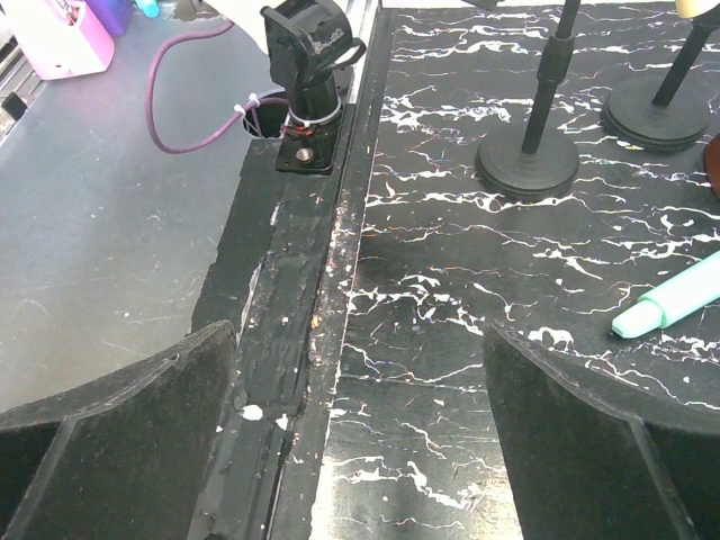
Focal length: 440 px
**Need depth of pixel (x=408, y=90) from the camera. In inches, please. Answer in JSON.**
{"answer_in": 23}

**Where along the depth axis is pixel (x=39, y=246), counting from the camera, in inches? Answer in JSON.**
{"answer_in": 20}

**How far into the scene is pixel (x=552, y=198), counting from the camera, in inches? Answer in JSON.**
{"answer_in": 18}

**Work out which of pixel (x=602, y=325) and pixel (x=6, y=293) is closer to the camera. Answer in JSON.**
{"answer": "pixel (x=602, y=325)"}

